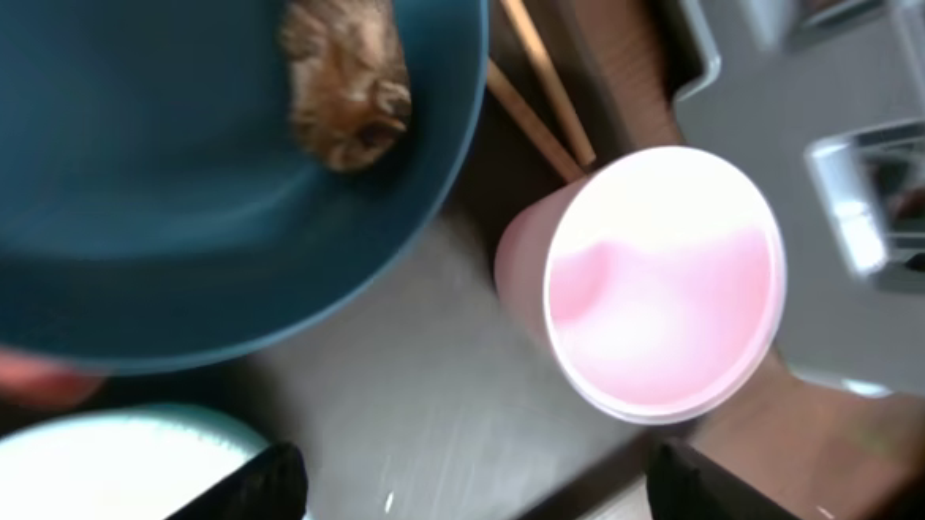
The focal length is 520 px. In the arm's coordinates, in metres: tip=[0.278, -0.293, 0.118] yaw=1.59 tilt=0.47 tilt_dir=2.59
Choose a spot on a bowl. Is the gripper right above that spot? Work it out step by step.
Bowl: at (174, 239)
Spot straight below the gripper: (397, 349)
Error right in the image ≈ -0.080 m
Error up in the image ≈ 0.043 m
Image right, in the arm's axes = (cos(yaw), sin(yaw)) = (cos(1.59), sin(1.59)) = (-0.019, 1.000)
Image up, in the arm's axes = (-sin(yaw), cos(yaw)) = (-1.000, -0.019)
Move = error right * image right + error up * image up = -0.080 * (-0.019, 1.000) + 0.043 * (-1.000, -0.019) = (-0.041, -0.081) m
Goal = tip + move = (0.278, -0.293) + (-0.041, -0.081) = (0.237, -0.374) m
Distance to move = sqrt((-0.041)^2 + (-0.081)^2) = 0.091 m
Lined up (within 0.02 m)? 0.091 >= 0.02, so no
